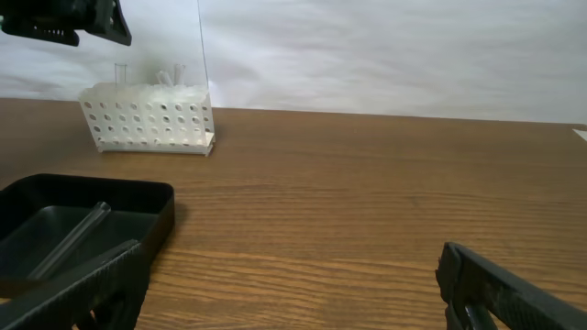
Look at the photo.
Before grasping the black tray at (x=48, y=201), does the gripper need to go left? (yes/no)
Yes
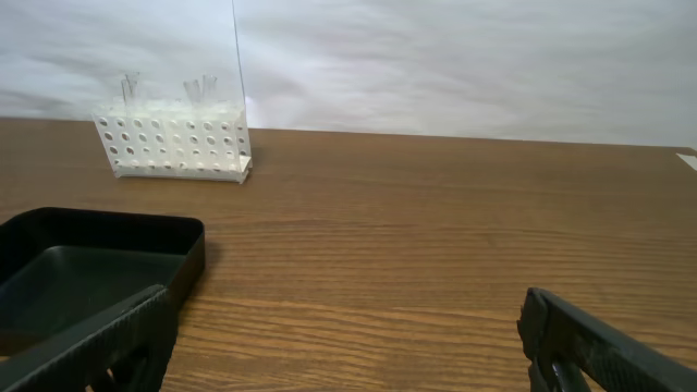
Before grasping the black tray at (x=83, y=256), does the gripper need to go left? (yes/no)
Yes
